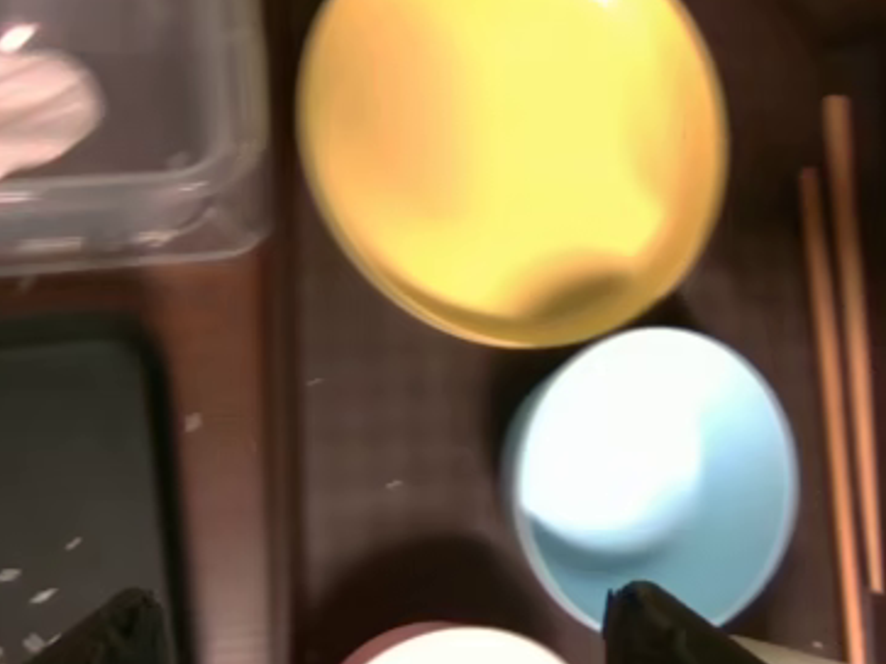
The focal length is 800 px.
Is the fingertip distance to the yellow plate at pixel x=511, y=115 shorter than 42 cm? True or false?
True
